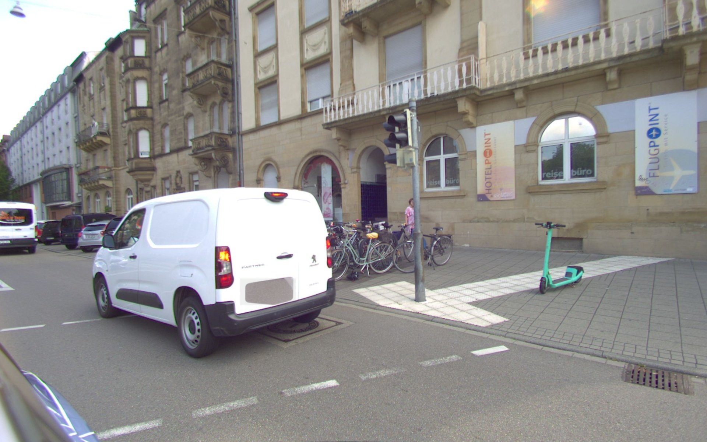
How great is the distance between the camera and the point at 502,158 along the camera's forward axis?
10.7m

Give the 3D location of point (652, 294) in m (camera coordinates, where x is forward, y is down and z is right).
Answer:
(5.71, 1.12, 4.73)

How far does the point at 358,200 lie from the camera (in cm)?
1439

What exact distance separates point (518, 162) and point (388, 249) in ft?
16.4

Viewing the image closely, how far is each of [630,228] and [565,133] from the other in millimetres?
2824

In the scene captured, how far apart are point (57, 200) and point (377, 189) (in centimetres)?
4593

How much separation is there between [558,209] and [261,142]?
13475 mm

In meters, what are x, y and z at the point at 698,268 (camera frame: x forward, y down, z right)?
(7.19, 0.92, 6.87)

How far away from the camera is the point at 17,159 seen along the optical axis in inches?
2644

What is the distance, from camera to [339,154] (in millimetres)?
14884

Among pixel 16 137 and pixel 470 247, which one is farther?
pixel 16 137

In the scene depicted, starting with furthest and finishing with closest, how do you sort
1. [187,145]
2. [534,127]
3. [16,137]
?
[16,137] > [187,145] > [534,127]

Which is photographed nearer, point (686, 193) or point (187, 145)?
point (686, 193)

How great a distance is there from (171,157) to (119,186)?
34.5 feet

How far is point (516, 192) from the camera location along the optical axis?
34.4ft

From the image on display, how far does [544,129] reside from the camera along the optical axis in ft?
33.4

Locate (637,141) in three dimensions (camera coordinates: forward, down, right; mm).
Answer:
(8635, -1782, 6812)

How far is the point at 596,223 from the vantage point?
926 cm

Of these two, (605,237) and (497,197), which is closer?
(605,237)

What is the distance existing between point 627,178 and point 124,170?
34023mm

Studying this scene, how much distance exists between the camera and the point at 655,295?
5.59m

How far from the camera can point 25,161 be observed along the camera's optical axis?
62661mm

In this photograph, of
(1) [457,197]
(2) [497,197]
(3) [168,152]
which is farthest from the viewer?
(3) [168,152]
